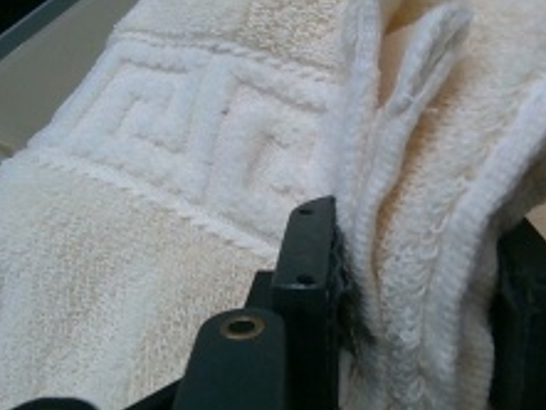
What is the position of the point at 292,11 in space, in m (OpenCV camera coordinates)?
(0.004, -0.037, 0.103)

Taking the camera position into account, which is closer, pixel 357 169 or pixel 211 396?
pixel 211 396

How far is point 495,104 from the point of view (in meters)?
0.07

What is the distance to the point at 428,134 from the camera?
80 mm

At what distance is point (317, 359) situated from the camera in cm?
7.4

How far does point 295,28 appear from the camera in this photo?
101 mm

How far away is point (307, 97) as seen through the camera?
9.6cm

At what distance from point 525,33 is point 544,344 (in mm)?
47

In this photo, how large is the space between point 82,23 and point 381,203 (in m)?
0.40

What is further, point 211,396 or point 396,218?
point 396,218

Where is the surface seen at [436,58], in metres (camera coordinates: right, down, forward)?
(0.026, -0.023, 0.081)

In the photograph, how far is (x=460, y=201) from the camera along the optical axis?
0.239 ft

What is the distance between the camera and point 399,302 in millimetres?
75

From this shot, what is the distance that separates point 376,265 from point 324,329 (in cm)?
1.3

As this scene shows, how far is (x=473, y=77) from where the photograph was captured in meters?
0.08

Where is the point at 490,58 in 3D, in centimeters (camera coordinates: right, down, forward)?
(3.3, -2.3, 7.9)

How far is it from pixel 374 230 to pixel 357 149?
14mm

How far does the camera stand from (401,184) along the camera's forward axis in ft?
0.26

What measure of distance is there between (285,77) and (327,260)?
1.52 inches
